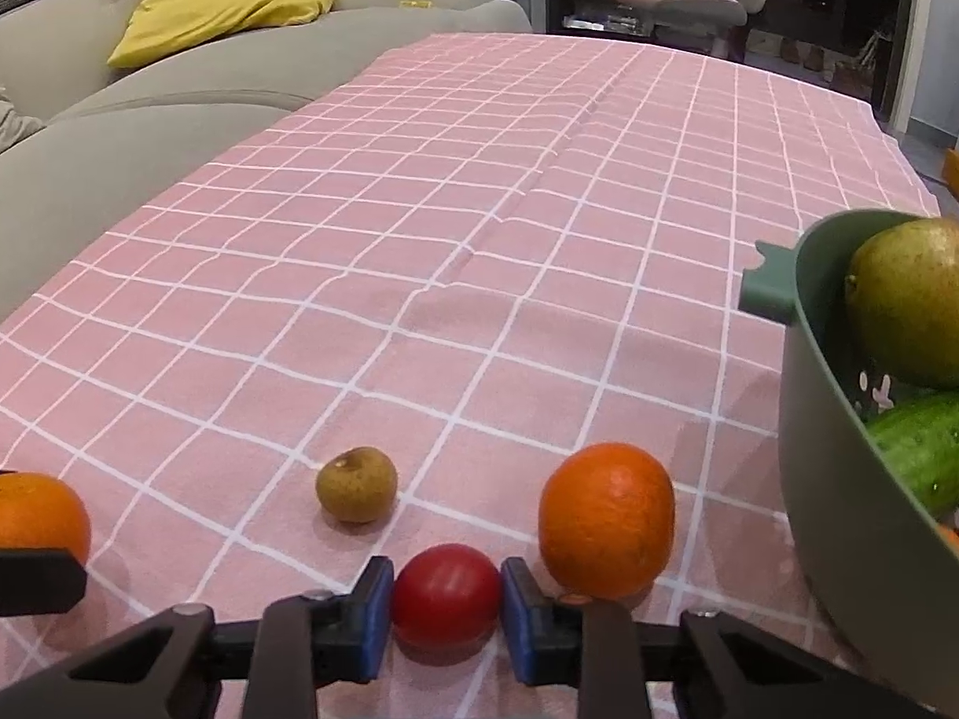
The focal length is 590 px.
- Would a robot be mistaken if it reported that the small brown fruit seen at [356, 484] appears right of the cucumber in the camera image?
= yes
- To bring the small brown fruit seen at [356, 484] into the middle of the view after focusing on the large green-yellow fruit seen at [929, 303], should I tell the operator to pan left or right?
= left
- Hooking the yellow cushion seen at [220, 5] and towing it rightward across the picture would take it which way, away from the centre or toward the centre?
= toward the centre
- To bring the cucumber horizontally closer to the red tomato seen at [446, 595], is moving it rightward in the image the wrong way?
= yes
